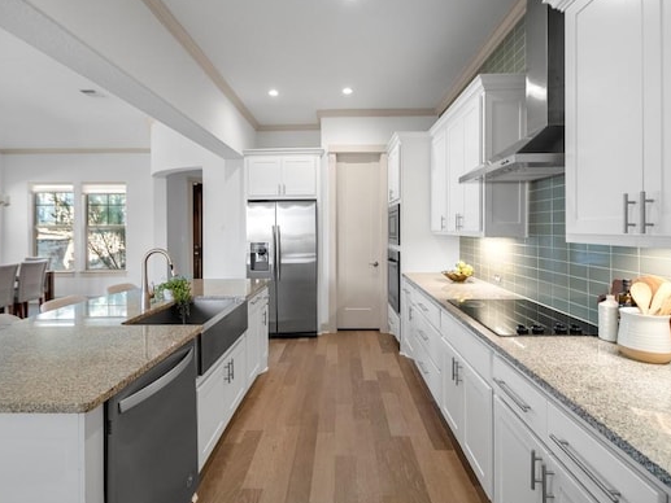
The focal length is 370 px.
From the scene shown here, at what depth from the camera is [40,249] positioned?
7.23m

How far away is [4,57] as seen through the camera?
135 inches

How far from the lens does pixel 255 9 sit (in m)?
2.65

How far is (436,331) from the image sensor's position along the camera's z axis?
264 cm

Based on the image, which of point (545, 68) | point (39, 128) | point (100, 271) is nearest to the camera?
point (545, 68)

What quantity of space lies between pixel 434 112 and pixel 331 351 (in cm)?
331

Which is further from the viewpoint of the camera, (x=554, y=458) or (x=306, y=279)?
(x=306, y=279)

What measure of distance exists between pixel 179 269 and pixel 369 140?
461cm

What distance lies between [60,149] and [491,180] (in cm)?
795

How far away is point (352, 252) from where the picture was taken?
506 centimetres

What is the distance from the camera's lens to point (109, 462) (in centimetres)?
118

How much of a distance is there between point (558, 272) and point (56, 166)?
8.50 meters

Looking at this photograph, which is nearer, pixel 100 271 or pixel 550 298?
pixel 550 298

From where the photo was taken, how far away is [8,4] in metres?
1.55

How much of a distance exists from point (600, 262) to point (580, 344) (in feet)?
1.82

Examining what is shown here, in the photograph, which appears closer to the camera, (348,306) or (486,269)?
(486,269)

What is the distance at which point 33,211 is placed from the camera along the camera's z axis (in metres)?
7.16

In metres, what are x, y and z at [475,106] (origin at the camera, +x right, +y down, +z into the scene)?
(1.00, -1.03, 2.61)

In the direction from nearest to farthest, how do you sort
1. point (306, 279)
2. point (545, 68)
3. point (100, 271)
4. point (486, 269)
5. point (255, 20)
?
1. point (545, 68)
2. point (255, 20)
3. point (486, 269)
4. point (306, 279)
5. point (100, 271)

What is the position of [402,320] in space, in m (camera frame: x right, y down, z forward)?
(0.72, 0.74, 3.97)

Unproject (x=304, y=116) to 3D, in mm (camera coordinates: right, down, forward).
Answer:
(-424, -1866, 5055)

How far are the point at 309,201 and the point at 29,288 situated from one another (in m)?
4.47

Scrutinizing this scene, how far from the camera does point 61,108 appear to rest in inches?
191
